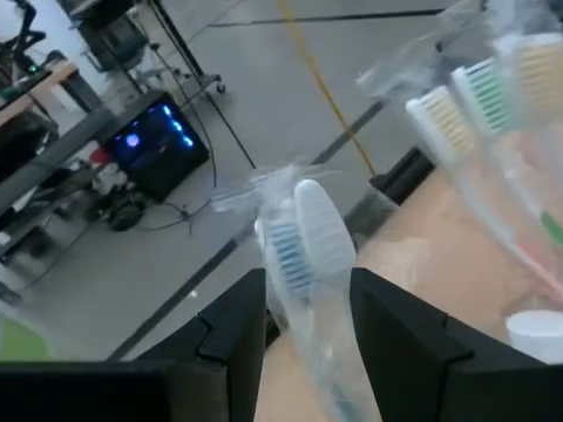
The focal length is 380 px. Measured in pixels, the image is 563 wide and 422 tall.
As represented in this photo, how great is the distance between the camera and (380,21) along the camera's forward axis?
8.765 feet

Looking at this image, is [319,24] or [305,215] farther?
[319,24]

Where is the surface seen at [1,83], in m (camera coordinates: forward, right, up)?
(2.159, -1.637, 0.745)

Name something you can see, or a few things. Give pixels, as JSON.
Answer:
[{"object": "clear-wrapped toothbrush", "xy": [305, 249]}]

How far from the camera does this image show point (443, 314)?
0.076m

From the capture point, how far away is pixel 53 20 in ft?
10.184

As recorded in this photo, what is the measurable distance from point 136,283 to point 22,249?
1.421 metres

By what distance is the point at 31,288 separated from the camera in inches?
88.92

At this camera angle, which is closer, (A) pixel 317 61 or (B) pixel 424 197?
(B) pixel 424 197

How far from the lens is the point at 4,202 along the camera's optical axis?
2.010 meters

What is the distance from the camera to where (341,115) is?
2.081 metres

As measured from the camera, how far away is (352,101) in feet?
6.984

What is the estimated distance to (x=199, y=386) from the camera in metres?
0.046

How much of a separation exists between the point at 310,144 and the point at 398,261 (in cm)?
177.4

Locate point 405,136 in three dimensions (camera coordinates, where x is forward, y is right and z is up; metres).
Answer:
(1.722, 0.554, 0.334)

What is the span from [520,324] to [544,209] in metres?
0.045

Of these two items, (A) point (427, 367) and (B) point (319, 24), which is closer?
(A) point (427, 367)

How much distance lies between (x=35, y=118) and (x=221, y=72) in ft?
5.480
